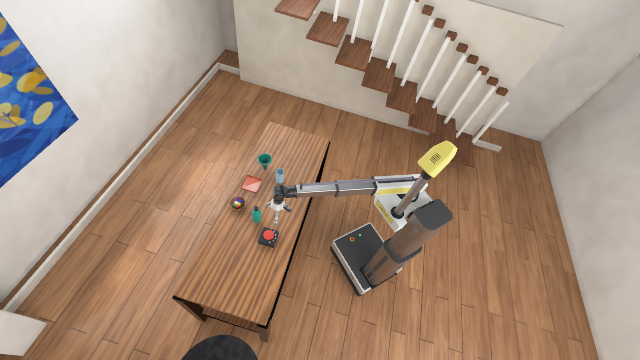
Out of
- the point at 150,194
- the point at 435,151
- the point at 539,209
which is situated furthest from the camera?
the point at 539,209

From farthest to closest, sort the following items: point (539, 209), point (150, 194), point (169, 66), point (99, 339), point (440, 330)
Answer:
point (539, 209)
point (169, 66)
point (150, 194)
point (440, 330)
point (99, 339)

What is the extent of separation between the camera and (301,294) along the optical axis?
2.790 metres

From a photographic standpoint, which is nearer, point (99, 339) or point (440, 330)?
point (99, 339)

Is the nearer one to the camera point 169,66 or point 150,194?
point 150,194

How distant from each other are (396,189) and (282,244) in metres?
0.922

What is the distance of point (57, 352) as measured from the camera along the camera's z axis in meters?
2.276

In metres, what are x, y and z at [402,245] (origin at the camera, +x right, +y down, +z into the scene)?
(0.587, 0.466, 2.045)

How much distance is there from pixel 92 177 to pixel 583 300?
5.422 metres

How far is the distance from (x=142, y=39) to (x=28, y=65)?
1594 mm

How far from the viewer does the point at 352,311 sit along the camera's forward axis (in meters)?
2.769

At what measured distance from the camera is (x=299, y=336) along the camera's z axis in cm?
258.4

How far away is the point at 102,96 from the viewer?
276.7cm

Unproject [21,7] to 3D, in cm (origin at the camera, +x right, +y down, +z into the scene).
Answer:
(-201.3, -116.3, 193.8)

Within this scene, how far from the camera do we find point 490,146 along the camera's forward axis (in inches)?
170.51

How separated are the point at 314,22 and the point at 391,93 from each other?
1.211 meters

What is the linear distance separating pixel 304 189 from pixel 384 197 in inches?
22.64

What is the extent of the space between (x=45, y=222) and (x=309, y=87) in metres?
3.330

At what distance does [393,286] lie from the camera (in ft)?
9.729

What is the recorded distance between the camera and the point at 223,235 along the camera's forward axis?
2.103 meters

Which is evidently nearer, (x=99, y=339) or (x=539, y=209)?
(x=99, y=339)

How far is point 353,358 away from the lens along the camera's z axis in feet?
8.359

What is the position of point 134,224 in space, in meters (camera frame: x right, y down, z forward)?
(-1.897, 0.455, 2.939)
